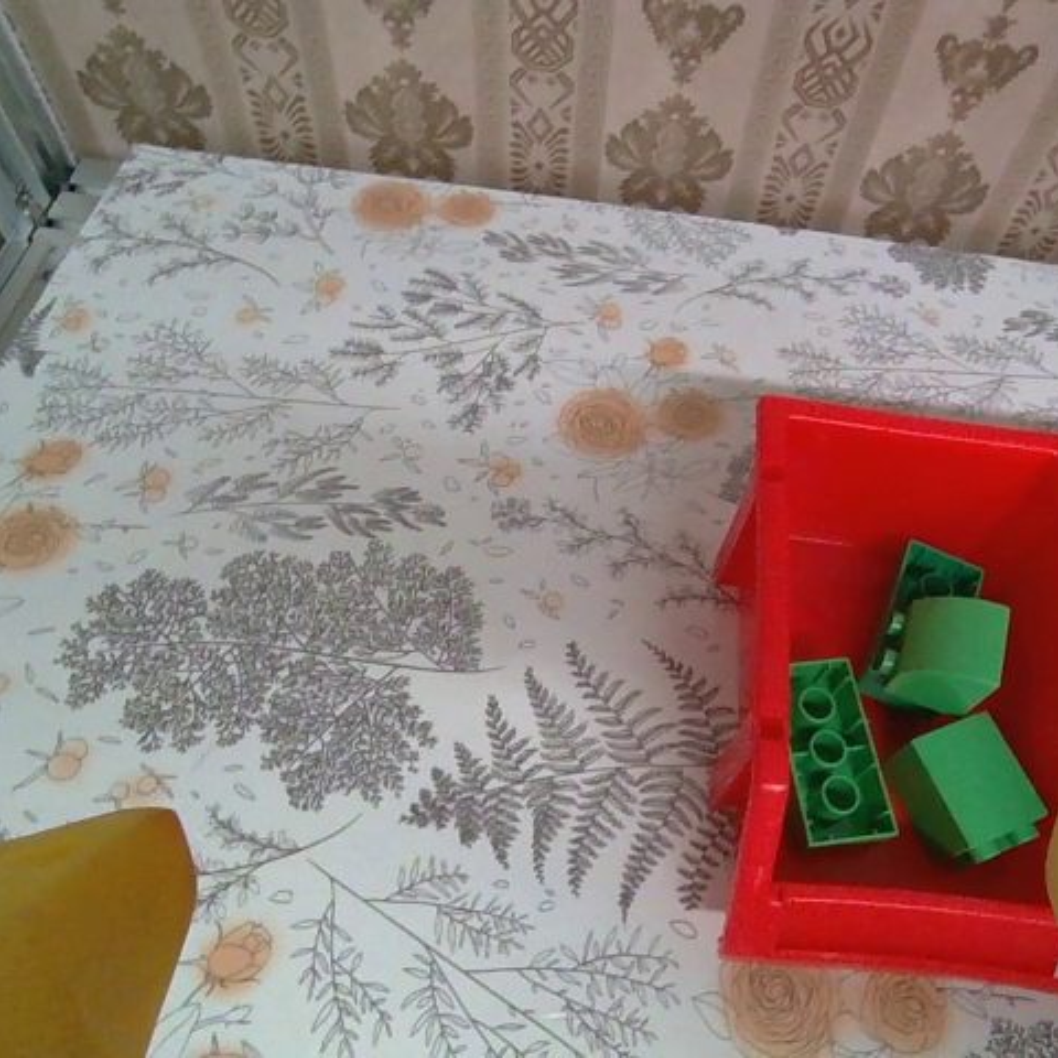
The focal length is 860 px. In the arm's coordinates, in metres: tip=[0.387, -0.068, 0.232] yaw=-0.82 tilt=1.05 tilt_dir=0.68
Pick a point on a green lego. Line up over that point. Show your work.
Green lego: at (975, 805)
Spot straight below the gripper: (545, 1017)
Offset right in the picture ≈ 0.139 m
Offset up in the picture ≈ 0.059 m
Picture right, in the arm's axes = (cos(yaw), sin(yaw)) = (cos(-0.82), sin(-0.82)) = (0.682, -0.731)
Picture up, in the arm's axes = (-sin(yaw), cos(yaw)) = (0.731, 0.682)
Move = offset right * picture right + offset up * picture up = 0.139 * (0.682, -0.731) + 0.059 * (0.731, 0.682) = (0.138, -0.061) m
Goal = tip + move = (0.387, -0.068) + (0.138, -0.061) = (0.525, -0.129) m
Distance to move = sqrt(0.138^2 + (-0.061)^2) = 0.151 m
Lined up already (within 0.02 m)? 0.151 >= 0.02, so no
